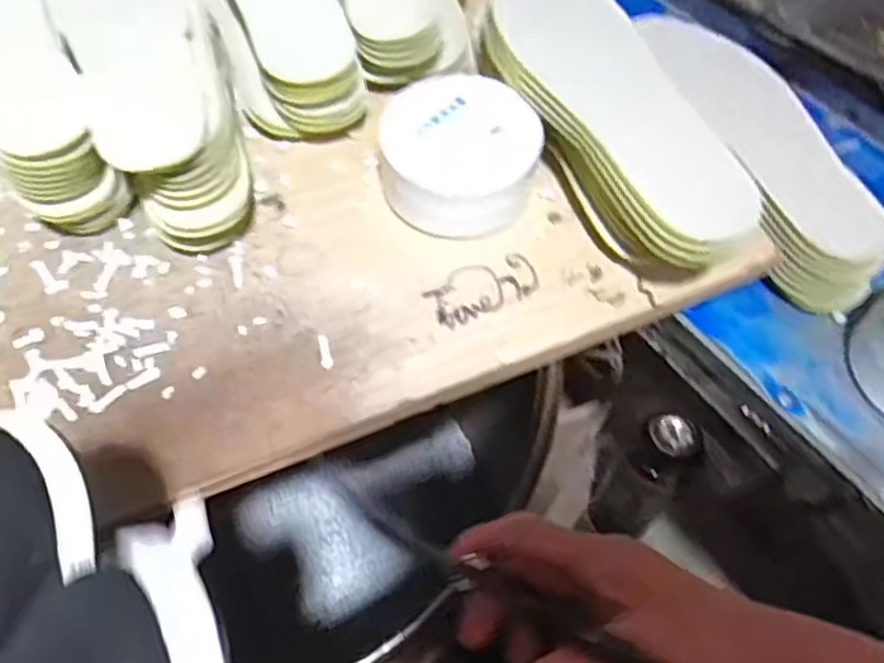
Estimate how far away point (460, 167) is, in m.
0.462
